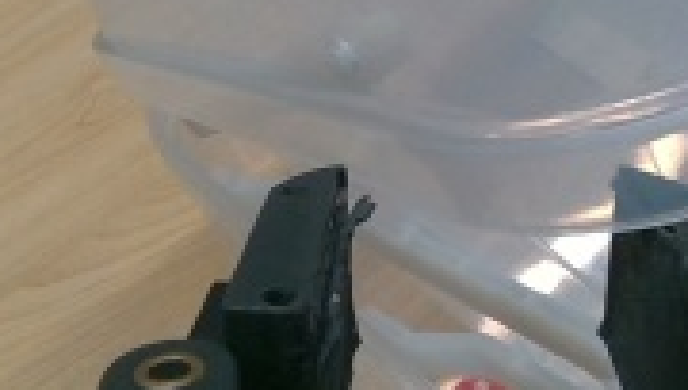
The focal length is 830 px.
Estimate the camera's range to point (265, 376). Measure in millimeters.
76 mm, roughly.
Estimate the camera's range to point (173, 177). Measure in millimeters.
332 mm, roughly.
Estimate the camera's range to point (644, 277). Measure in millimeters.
91 mm, roughly.
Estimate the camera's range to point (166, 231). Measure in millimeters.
320 mm, roughly.
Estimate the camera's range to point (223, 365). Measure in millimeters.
71 mm, roughly.
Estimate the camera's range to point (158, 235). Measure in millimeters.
318 mm, roughly.
